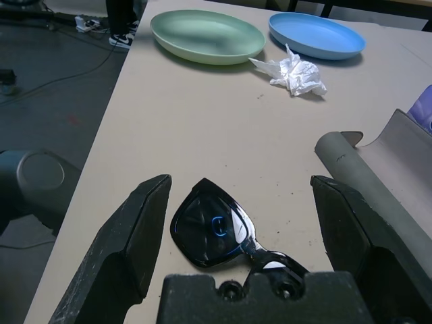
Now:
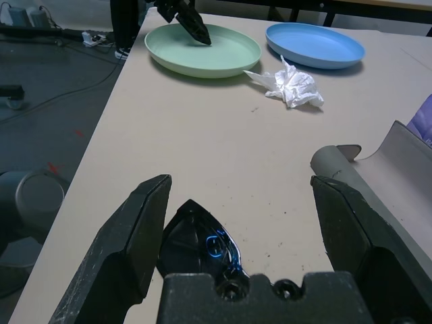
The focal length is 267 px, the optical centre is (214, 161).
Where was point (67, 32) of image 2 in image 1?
[59, 16]
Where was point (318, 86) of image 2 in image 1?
[321, 75]
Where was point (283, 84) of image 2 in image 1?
[287, 73]
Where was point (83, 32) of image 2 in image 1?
[76, 17]
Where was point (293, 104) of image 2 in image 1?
[296, 93]
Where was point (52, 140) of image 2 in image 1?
[46, 126]
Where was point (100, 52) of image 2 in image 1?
[93, 38]
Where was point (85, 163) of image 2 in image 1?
[98, 142]
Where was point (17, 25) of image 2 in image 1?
[6, 6]
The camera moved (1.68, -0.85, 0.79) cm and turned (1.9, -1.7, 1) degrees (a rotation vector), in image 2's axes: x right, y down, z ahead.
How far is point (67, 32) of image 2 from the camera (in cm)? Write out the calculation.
Match in image 1: (59, 16)
Lens distortion: small
Corrected for the turn = (59, 16) rotated by (-1.9, 1.7, -1) degrees = (70, 32)
Parallax in x = 70 - 67 = 3 px, too small to triangulate
Estimated depth ≈ 217.0 cm
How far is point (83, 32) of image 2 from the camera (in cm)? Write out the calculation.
Match in image 1: (76, 17)
Lens distortion: small
Corrected for the turn = (76, 17) rotated by (-1.9, 1.7, -1) degrees = (86, 32)
Parallax in x = 86 - 83 = 3 px, too small to triangulate
Estimated depth ≈ 214.3 cm
